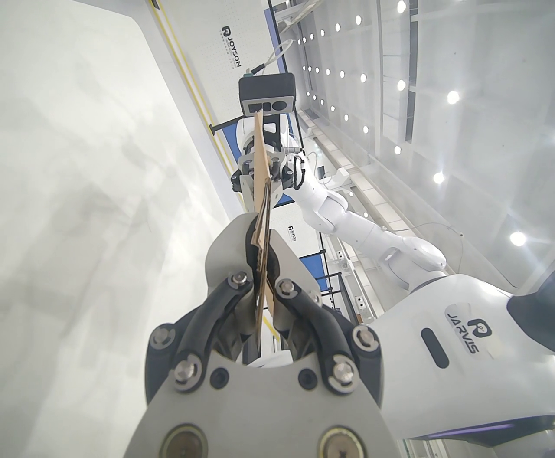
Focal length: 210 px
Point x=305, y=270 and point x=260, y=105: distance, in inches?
8.9 in.
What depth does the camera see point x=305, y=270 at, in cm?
10.0 cm.
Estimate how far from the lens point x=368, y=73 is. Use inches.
188.6 in.
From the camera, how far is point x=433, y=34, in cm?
309.0 cm.
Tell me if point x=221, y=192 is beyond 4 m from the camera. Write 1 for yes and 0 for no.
0
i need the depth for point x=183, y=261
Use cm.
38.1 cm.
